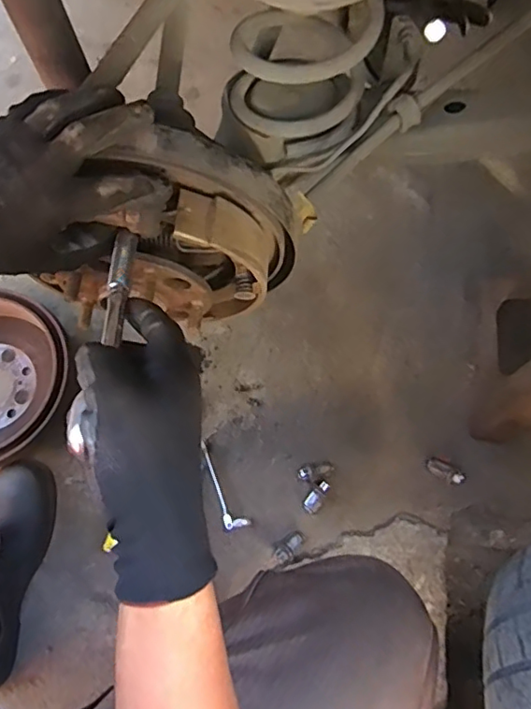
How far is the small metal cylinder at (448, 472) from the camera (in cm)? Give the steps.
Opposite edges: (426, 460), (465, 481)
Actual size: about 6.1 cm
Apparent size = sqrt((465 - 426)^2 + (481 - 460)^2) = 44 px
Focal length: about 560 px
Depth = focal length * actual size / apparent size = 560 * 6.1 / 44 = 77.6 cm
